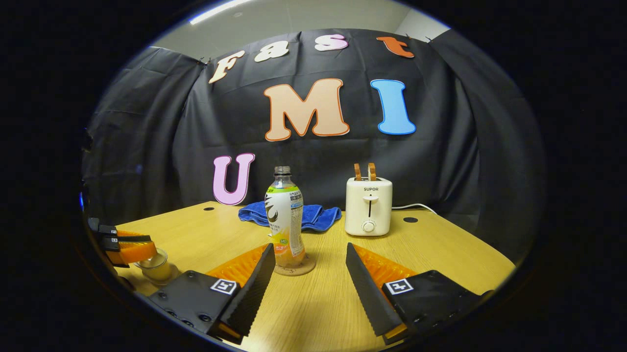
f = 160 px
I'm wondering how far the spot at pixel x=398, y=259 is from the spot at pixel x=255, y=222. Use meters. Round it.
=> Approx. 0.43 meters
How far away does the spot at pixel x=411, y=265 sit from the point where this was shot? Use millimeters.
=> Approx. 207 millimeters
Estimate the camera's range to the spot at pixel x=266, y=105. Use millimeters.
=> Approx. 599 millimeters
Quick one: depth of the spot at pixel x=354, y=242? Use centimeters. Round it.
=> Approx. 34 centimeters
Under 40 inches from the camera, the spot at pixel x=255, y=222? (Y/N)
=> Y
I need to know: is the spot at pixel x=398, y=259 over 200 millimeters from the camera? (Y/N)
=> Y
